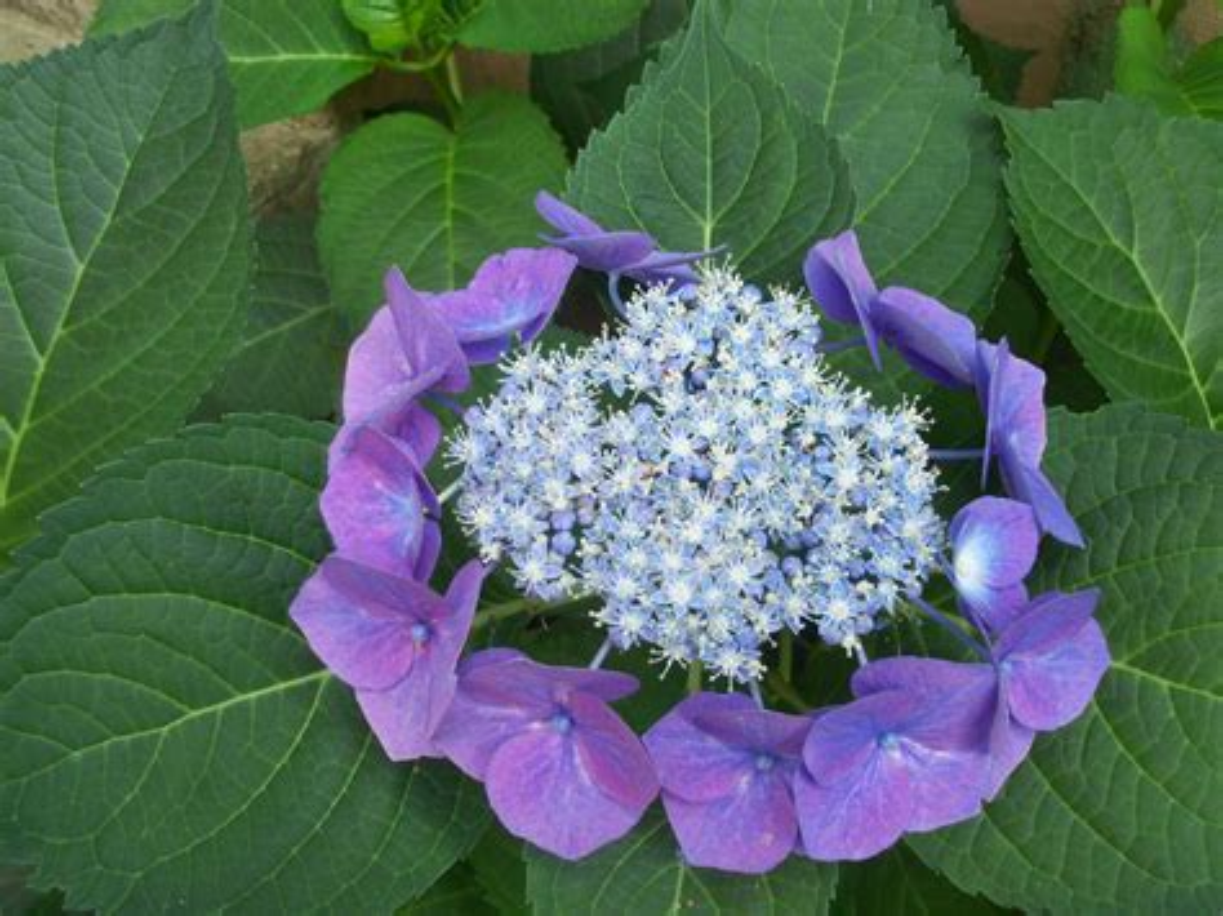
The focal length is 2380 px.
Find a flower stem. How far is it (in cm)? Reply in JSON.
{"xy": [527, 610], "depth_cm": 43.2}
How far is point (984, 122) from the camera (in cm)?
49.9
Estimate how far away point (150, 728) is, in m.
0.426
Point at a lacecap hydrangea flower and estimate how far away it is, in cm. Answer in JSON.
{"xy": [695, 550], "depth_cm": 38.4}
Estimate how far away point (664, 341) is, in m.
0.406
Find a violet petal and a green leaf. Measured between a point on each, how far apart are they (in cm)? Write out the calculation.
Violet petal: pixel (362, 620), depth: about 39.1 cm
Green leaf: pixel (434, 197), depth: about 57.0 cm
Offset in the image plane: about 8.9 cm
Depth offset = 57.0 - 39.1 = 17.9 cm
Distance = sqrt(offset in the image plane^2 + depth offset^2) = sqrt(8.9^2 + 17.9^2) = 20.0 cm
